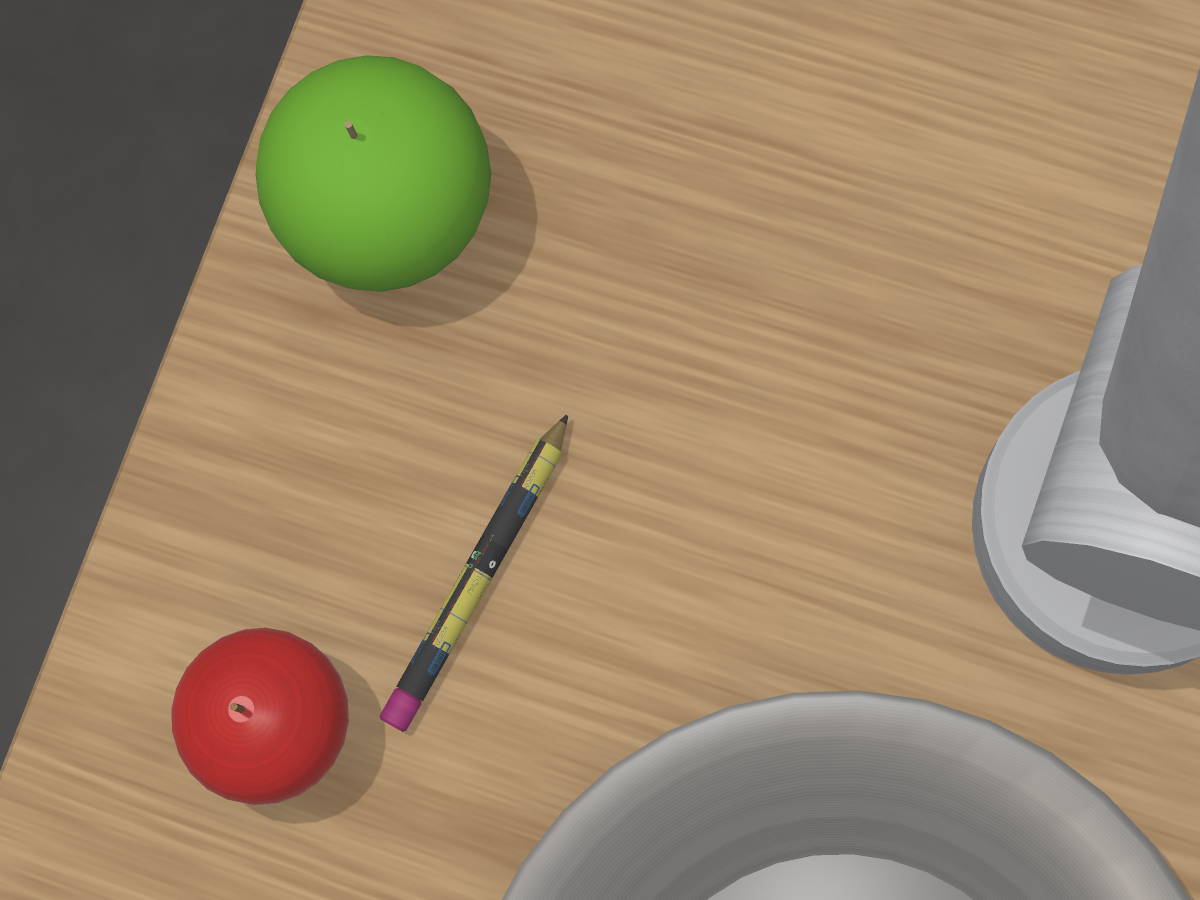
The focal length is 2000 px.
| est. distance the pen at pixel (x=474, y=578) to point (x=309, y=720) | 81 mm |
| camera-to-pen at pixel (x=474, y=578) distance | 705 mm |
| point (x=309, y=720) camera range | 661 mm |
